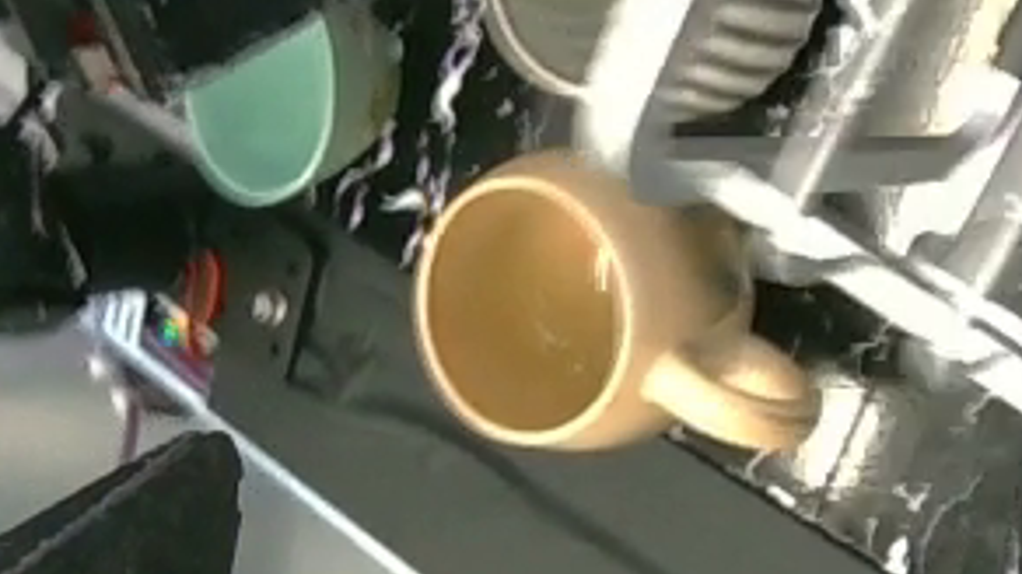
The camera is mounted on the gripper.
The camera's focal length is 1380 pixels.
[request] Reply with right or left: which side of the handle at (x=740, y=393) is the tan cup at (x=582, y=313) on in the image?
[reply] Left
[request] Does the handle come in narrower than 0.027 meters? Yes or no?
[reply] No
